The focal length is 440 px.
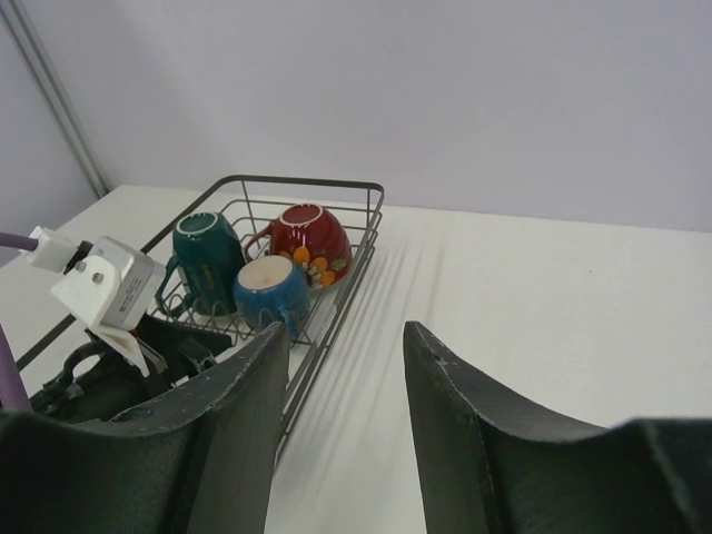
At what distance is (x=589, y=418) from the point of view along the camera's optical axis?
1.335 feet

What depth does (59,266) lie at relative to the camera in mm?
244

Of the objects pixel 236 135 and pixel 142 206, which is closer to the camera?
pixel 236 135

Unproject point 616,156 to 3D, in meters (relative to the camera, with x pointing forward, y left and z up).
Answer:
(0.581, -0.351, 0.154)

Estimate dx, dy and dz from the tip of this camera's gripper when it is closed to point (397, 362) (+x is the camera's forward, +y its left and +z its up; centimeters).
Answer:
(33.4, -5.0, -8.1)

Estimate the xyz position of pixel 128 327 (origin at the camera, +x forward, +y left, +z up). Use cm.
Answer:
(25.2, 13.3, -3.3)

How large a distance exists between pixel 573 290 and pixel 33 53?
95.5 cm

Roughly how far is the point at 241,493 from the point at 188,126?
794 millimetres

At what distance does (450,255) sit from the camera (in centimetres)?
62.2

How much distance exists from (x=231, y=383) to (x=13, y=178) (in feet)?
2.99

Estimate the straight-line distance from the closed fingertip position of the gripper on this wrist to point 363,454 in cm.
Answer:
29.5

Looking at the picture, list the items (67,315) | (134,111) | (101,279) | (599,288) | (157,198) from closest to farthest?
(101,279)
(599,288)
(67,315)
(134,111)
(157,198)

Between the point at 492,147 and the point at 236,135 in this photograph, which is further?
the point at 236,135

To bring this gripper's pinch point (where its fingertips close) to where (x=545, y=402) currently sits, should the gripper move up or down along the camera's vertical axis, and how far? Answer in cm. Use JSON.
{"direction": "down", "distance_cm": 10.9}

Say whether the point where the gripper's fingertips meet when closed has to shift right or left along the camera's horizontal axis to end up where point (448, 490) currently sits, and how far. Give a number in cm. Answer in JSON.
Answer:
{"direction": "right", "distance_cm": 2.1}

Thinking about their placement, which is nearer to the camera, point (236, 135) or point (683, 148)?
point (683, 148)

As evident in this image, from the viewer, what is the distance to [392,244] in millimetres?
656

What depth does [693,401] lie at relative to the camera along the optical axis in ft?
1.35

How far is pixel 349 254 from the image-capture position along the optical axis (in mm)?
572

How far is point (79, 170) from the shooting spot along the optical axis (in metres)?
0.88

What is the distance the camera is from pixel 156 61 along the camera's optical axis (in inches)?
27.85

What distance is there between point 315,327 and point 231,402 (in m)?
0.46

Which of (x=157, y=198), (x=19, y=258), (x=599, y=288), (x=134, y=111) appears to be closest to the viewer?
(x=599, y=288)

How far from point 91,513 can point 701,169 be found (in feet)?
2.36

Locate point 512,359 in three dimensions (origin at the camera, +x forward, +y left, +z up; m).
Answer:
(0.469, -0.169, -0.096)

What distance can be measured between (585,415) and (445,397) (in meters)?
0.40

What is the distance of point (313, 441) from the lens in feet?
1.38
